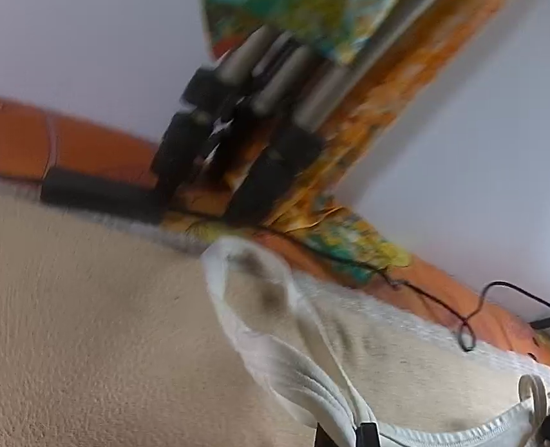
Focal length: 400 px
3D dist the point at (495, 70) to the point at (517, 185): 4.4 inches
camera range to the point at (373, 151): 10.8 inches
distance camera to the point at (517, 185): 11.4 inches
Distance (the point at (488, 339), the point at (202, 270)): 10.8 inches
